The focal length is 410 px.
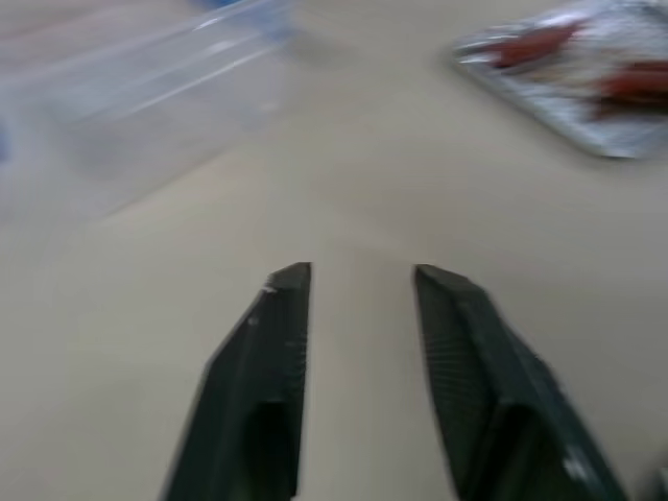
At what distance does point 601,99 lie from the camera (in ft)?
0.836

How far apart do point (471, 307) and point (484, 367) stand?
0.50 inches

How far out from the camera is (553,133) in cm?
23.5

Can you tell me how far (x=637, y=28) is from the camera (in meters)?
0.313

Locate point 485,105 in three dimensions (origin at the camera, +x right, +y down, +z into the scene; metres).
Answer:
(0.092, -0.089, 0.250)

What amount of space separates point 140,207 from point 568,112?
245 mm

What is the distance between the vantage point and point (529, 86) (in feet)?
0.862

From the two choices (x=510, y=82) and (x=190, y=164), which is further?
(x=510, y=82)

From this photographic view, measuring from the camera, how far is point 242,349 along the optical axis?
0.066 m

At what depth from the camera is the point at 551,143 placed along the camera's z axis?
23.1cm

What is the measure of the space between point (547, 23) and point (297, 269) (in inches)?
13.03

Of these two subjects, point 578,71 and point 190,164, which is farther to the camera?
point 578,71

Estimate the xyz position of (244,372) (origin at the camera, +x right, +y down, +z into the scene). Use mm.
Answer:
(-13, 18, 62)

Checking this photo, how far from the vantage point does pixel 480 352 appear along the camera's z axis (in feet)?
0.204

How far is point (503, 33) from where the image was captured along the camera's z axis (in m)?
0.300

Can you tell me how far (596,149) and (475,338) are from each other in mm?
216

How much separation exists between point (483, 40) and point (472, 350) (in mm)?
299

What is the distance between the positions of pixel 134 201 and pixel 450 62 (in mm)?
219

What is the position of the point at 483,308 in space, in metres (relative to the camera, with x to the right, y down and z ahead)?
(0.026, 0.010, 0.070)

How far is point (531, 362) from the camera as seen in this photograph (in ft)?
0.204
